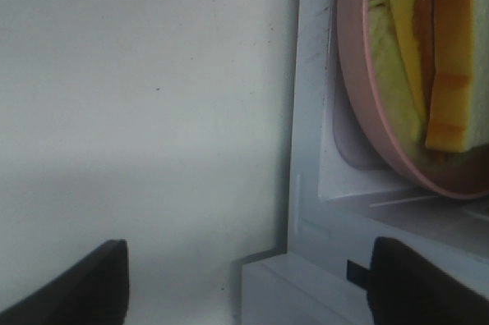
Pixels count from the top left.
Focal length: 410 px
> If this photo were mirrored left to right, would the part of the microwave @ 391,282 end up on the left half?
yes
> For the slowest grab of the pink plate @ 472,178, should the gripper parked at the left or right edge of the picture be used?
left
